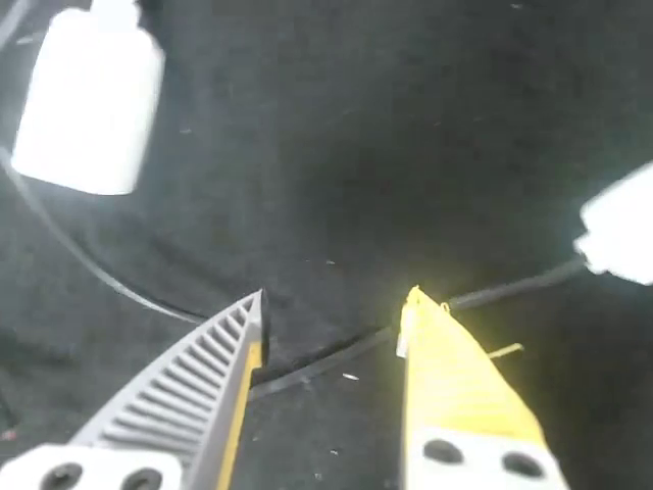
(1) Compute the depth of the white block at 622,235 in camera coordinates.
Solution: ~14 cm.
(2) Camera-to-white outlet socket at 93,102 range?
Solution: ~13 cm.
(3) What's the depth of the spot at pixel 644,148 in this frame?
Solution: ~15 cm.
